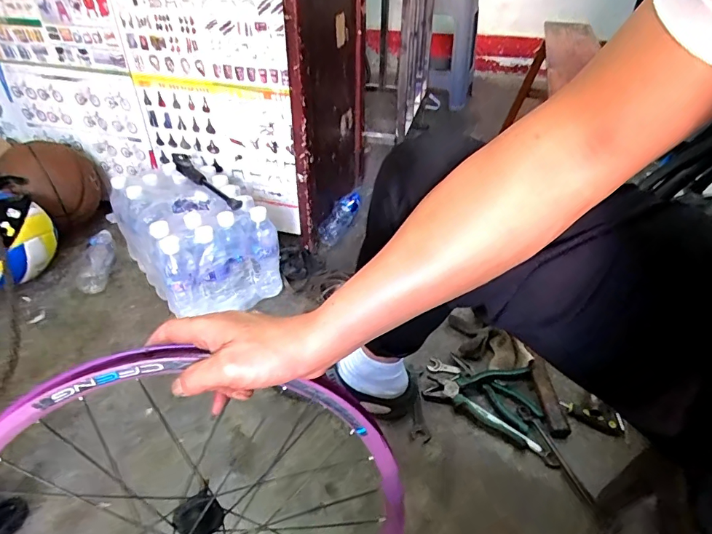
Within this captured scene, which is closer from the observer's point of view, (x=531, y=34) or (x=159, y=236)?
(x=159, y=236)

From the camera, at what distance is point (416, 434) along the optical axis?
0.73 m

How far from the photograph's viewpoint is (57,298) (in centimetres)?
97.5

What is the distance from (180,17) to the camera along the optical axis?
0.87 meters

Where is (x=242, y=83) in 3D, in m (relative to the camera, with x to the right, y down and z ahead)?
(-0.247, -0.399, 0.954)

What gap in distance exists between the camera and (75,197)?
111.2 centimetres

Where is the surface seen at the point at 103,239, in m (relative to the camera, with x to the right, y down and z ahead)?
(-0.608, -0.066, 1.056)

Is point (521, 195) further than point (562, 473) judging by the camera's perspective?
No

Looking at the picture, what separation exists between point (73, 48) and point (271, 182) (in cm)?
52.4

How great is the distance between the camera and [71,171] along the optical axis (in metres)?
1.09

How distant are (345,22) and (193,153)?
48.9 centimetres

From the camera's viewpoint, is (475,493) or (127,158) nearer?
(475,493)

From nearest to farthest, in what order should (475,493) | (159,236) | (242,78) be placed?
(475,493) < (159,236) < (242,78)

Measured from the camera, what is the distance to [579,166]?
302 millimetres

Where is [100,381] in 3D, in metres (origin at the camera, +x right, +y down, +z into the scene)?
(-0.201, 0.090, 0.345)

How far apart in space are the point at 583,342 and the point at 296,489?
46.8 cm

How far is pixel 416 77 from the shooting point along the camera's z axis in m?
1.61

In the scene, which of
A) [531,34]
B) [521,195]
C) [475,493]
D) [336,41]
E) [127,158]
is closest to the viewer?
[521,195]

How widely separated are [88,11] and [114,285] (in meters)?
0.59

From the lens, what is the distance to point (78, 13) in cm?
93.5

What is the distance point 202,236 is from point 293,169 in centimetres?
31.5

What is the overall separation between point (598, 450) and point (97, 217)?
1.27m

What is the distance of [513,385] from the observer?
0.81 m
